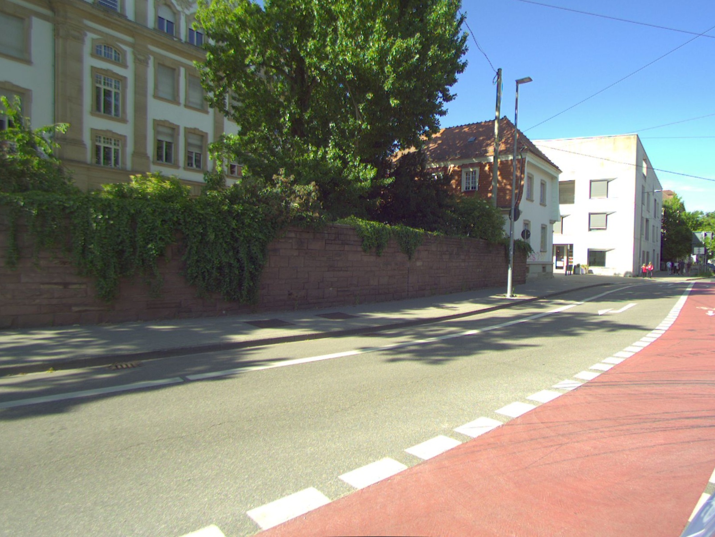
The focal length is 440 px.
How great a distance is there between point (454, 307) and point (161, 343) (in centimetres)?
876

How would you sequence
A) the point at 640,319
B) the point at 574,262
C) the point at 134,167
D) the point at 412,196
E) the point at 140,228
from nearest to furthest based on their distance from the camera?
the point at 140,228, the point at 640,319, the point at 412,196, the point at 134,167, the point at 574,262

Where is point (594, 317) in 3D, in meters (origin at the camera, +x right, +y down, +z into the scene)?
(6.71, 1.33, 12.26)

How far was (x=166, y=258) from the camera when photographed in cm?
1012

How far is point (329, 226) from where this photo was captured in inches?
509

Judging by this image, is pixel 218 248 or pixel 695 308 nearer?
pixel 218 248

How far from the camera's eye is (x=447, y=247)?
59.6 feet

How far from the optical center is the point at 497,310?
14054 mm

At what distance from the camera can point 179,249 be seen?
33.6ft

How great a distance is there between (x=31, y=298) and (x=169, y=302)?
2448 millimetres

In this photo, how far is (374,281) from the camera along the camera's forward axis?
1448 cm

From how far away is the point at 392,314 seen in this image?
12.0 m

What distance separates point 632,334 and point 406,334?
4.97 meters

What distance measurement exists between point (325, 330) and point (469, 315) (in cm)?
523

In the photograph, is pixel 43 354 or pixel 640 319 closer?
pixel 43 354

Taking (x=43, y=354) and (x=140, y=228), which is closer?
(x=43, y=354)

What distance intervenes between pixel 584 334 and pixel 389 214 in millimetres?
11765

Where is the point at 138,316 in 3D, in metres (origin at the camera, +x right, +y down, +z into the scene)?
(-4.73, 0.99, 9.88)

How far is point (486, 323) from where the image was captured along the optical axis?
11.2 meters

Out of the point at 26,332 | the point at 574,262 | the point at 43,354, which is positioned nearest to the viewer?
the point at 43,354

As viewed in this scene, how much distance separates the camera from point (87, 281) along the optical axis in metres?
9.33

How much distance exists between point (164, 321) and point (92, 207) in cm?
262

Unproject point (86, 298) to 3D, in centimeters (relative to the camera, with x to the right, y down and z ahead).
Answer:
(-551, 58, 936)
